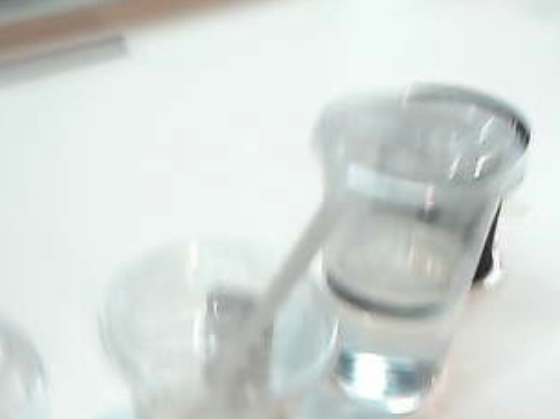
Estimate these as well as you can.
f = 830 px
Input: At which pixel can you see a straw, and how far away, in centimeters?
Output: (285,271), 34.7 cm
